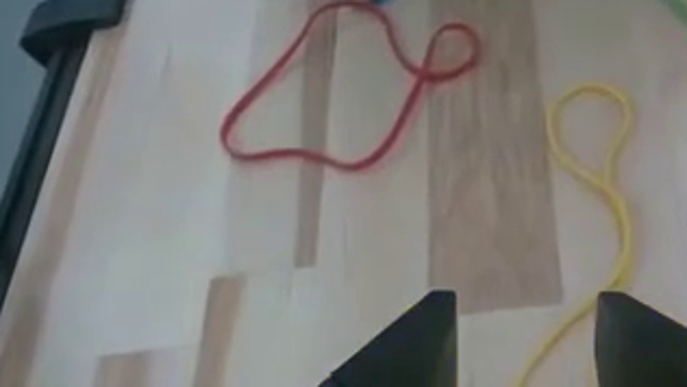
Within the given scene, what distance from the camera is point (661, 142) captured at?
0.236 metres

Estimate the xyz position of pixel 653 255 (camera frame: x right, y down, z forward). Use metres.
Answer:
(0.101, 0.020, 0.217)

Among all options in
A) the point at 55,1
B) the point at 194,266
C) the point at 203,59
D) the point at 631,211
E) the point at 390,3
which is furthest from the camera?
the point at 55,1

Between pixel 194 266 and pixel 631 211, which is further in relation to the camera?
pixel 194 266

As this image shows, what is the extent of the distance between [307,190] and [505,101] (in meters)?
0.086

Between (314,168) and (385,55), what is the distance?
61 millimetres

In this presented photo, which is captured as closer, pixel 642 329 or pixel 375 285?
pixel 642 329

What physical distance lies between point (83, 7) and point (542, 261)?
289 mm

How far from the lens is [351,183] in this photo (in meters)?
0.280

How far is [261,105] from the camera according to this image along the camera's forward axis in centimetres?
32.1

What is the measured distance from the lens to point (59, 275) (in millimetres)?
315

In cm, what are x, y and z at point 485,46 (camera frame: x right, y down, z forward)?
(6.0, -6.1, 29.0)

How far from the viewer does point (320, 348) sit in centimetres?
24.9

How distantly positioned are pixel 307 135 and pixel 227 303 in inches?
3.00

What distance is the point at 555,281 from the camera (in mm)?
226

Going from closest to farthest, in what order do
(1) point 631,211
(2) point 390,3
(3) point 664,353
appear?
(3) point 664,353 → (1) point 631,211 → (2) point 390,3

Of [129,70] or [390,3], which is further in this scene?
[129,70]

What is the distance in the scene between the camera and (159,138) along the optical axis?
1.100 ft

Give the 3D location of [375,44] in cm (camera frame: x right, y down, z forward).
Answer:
(1.5, -6.6, 31.4)

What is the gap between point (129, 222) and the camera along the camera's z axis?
0.315 meters

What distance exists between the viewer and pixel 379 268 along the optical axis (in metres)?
0.256

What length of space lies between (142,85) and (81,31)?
6.6 cm

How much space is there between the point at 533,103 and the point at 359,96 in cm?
7.6
